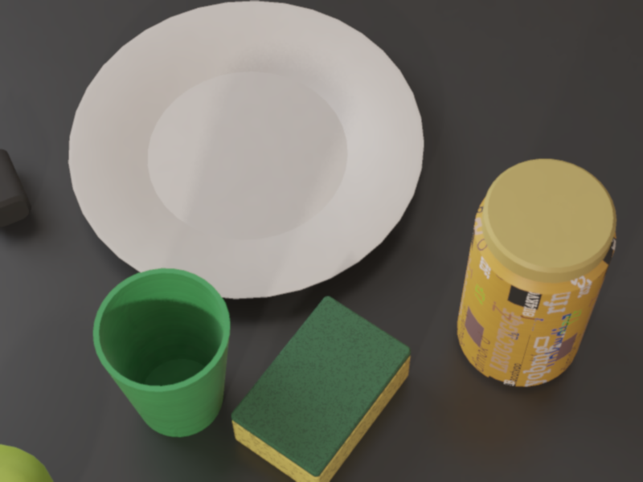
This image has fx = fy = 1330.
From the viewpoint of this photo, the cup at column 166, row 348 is 791 mm away.
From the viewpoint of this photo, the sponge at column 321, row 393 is 757 mm away.
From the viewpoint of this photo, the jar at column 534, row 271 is 672 mm away.
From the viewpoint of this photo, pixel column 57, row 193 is 866 mm away.
